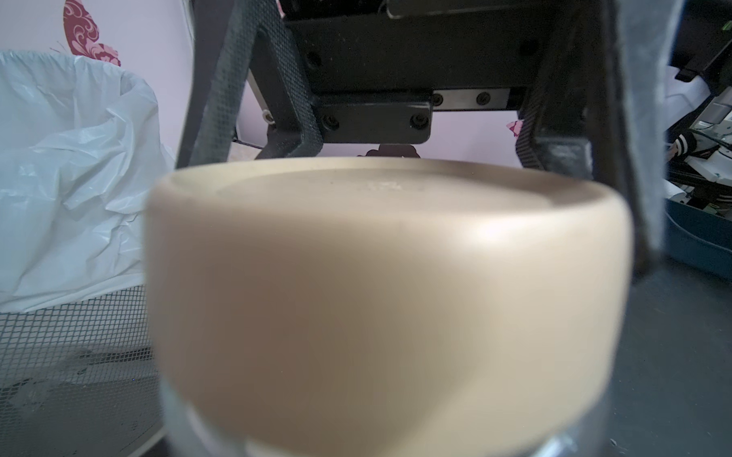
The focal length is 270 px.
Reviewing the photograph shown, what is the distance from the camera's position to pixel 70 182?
0.14 meters

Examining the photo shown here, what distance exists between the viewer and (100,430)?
11.08 inches

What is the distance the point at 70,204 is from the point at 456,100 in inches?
7.62

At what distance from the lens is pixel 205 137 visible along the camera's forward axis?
66 mm

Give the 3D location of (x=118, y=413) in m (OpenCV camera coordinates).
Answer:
(-0.257, 0.180, 0.293)

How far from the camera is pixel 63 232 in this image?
142 millimetres

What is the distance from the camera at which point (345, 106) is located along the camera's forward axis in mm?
107

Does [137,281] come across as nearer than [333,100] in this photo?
No

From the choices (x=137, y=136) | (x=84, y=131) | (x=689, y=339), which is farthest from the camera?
(x=689, y=339)

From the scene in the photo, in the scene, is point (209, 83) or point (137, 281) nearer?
point (209, 83)

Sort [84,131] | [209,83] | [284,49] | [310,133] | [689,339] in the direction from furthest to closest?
[689,339], [84,131], [310,133], [284,49], [209,83]

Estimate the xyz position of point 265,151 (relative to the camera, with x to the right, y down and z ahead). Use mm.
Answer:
(-38, -28, 104)

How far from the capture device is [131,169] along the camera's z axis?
0.17 m

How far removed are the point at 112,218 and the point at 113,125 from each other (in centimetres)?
5.2

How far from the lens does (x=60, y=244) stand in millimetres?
141

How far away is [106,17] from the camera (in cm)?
52.2

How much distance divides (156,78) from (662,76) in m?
0.85

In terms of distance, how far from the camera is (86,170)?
14.8cm

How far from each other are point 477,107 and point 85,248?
0.21 meters

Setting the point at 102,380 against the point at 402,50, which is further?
the point at 102,380

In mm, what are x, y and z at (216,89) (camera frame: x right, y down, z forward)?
(-36, -32, 67)

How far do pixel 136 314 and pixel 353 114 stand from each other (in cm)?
26.4

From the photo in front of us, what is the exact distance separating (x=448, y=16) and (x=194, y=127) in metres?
0.08
